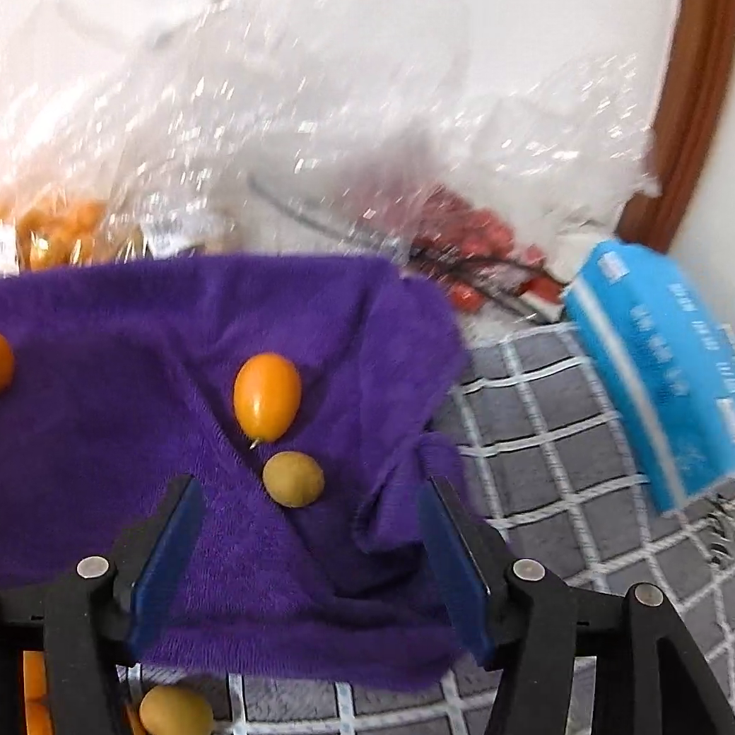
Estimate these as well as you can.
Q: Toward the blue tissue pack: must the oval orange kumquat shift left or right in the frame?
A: Right.
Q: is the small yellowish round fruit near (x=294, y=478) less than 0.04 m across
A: Yes.
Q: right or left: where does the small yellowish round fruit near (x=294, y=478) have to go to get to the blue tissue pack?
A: Right.
